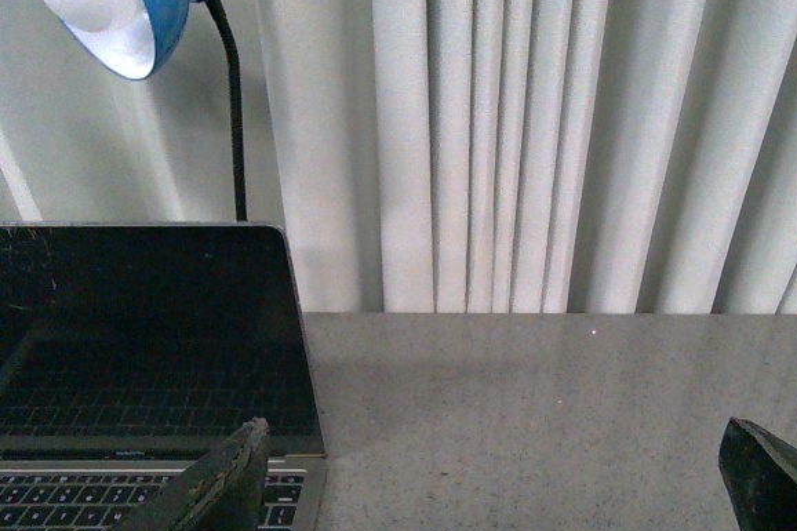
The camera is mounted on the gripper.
To reach the keyboard @ (53, 512) in this image, which way should the blue desk lamp @ (127, 19) go vertically?
down
Can you tell me whether moving the gripper 200mm forward would leave its fingertips short of the blue desk lamp @ (127, 19)?
yes
Based on the image, should the gripper go right or left to line up with the keyboard @ (53, 512)?
left
Does the gripper lie to the right of the blue desk lamp @ (127, 19) in the frame?
yes
